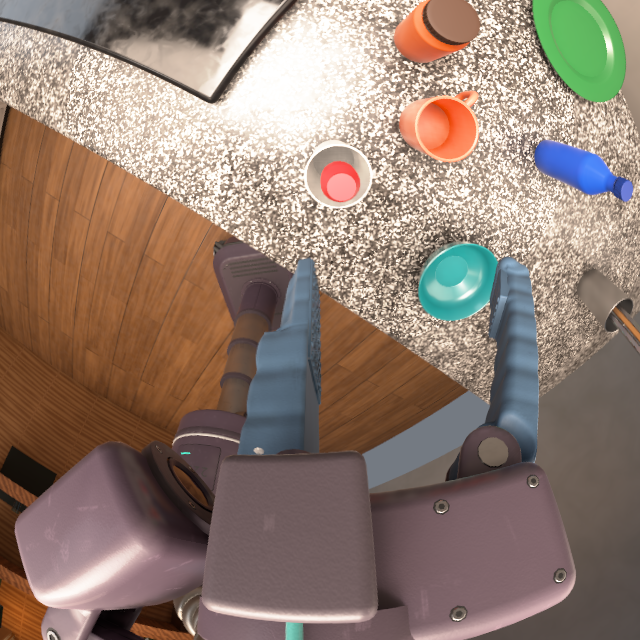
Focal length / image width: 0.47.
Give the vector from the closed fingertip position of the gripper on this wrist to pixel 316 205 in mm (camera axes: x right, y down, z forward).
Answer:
(-4, -160, 261)

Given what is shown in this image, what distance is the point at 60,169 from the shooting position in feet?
3.556

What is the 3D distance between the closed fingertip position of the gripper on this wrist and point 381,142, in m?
0.326

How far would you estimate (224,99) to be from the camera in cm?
34.8

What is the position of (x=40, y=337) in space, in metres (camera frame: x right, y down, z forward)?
(-2.575, 0.161, 1.895)

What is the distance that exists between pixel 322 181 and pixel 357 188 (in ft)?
0.116

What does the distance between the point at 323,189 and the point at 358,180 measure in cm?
3.6

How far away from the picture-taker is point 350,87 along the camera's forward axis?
34.2 centimetres

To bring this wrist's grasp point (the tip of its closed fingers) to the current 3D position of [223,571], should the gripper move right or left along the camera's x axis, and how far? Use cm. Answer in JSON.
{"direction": "left", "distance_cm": 1.6}

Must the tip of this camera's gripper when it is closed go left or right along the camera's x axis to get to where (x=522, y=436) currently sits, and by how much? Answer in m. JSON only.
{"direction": "right", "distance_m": 0.071}

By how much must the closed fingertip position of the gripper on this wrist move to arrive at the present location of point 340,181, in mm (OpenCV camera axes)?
(21, -103, 59)

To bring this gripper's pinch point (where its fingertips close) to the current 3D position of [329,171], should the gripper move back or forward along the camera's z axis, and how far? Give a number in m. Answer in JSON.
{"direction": "forward", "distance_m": 0.064}

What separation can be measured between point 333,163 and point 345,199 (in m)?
0.046

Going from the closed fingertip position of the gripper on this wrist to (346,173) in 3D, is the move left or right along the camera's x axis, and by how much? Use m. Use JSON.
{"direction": "right", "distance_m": 0.027}

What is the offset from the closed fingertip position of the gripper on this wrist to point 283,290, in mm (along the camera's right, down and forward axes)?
(-171, -112, 1195)

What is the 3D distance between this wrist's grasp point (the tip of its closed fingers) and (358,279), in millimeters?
360

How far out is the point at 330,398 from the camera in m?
2.243

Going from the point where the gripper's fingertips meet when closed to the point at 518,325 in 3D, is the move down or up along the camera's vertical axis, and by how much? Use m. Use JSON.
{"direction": "down", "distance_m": 0.030}

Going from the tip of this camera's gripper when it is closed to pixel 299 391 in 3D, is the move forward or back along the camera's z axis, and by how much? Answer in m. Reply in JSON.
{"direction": "back", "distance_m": 0.097}

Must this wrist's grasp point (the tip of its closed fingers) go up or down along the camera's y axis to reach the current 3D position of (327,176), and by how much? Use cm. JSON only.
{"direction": "up", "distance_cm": 11.2}
